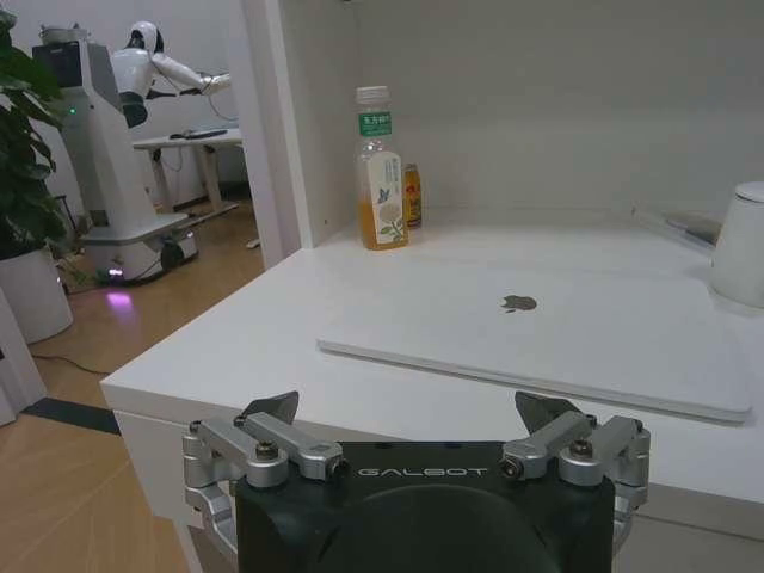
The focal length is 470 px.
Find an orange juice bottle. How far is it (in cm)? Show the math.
Position in the image: (377, 164)
Endpoints: (370, 88), (385, 248)
Apparent span = √((385 - 370)² + (248 - 88)²) = 161 px
Physical span ≈ 19.9 cm
Depth = focal length × physical span / apparent span = 470 × 19.9 / 161 = 58.1 cm
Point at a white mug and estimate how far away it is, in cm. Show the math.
Position in the image: (738, 256)
Endpoints: (737, 188), (737, 301)
Apparent span = 301 - 188 = 113 px
Physical span ≈ 10.1 cm
Depth = focal length × physical span / apparent span = 470 × 10.1 / 113 = 42.0 cm
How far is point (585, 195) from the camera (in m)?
0.736
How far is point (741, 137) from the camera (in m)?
0.641
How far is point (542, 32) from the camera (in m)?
0.668
